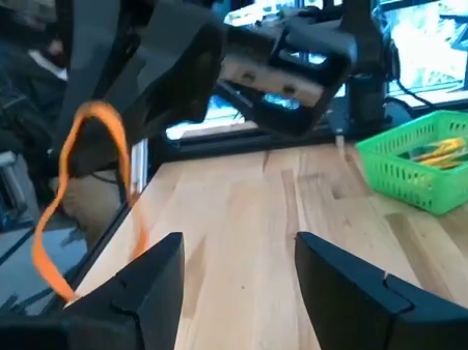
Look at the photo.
**Question:** Compute the lateral displacement of the green basket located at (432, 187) from the center of the fingertips. I need it in centimetres. Digits only. Count right as positive.
**Answer:** 20.1

**Question:** What's the distance from my viewpoint to the green basket, in centimetres? Digits only.
**Answer:** 32.4

